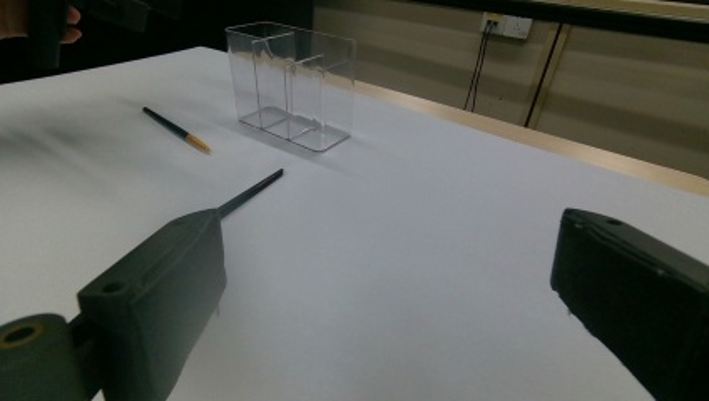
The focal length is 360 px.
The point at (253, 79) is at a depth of 37 centimetres.
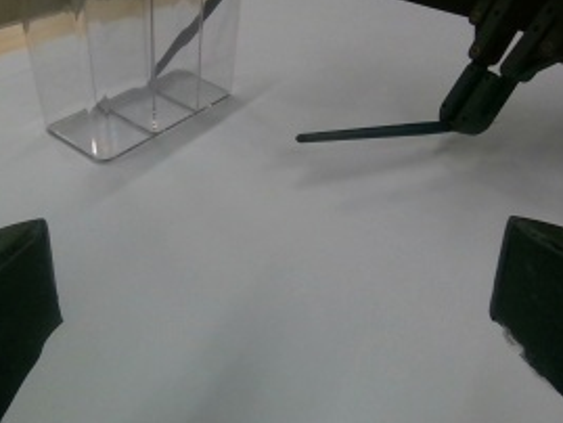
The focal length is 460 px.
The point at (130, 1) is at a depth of 22 centimetres.
